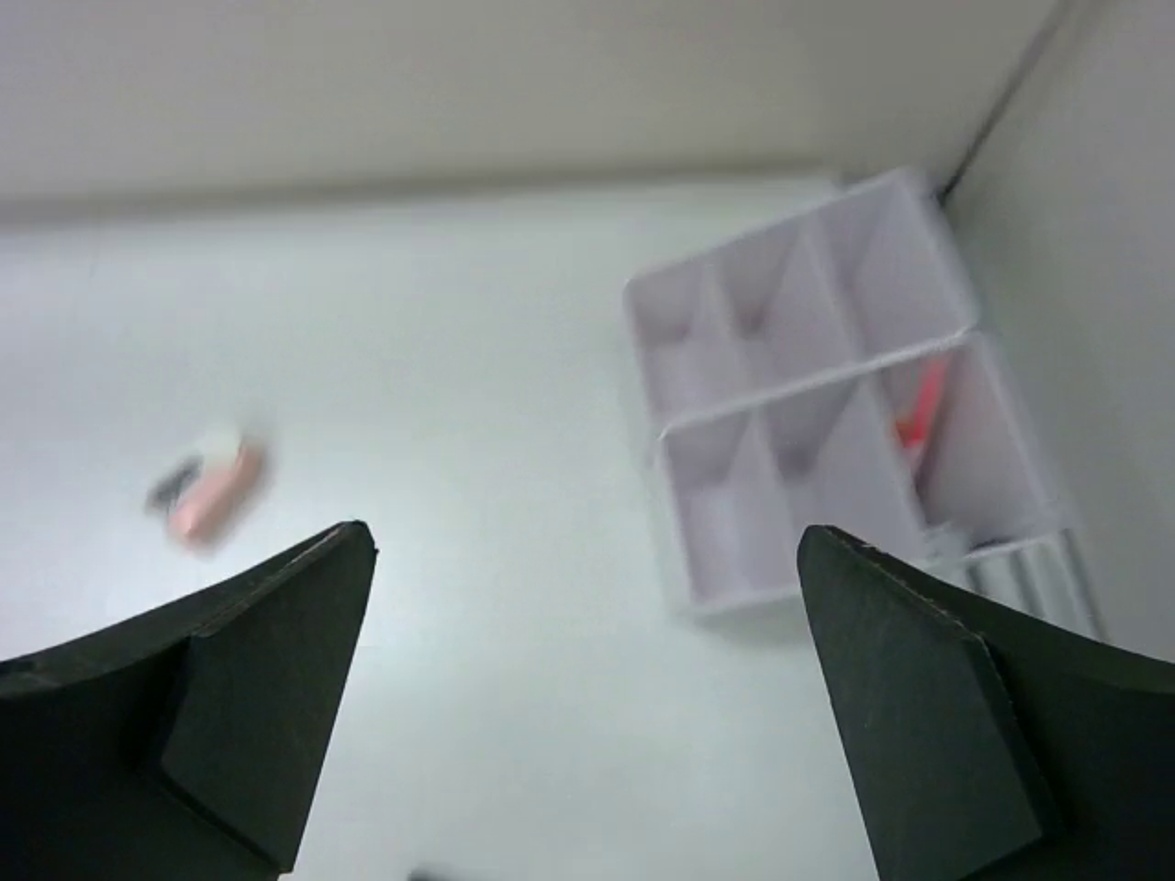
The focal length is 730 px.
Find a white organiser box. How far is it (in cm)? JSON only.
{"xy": [784, 344], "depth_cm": 45.2}
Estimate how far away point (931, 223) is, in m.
0.364
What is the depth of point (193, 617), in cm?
9.4
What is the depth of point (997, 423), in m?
0.332
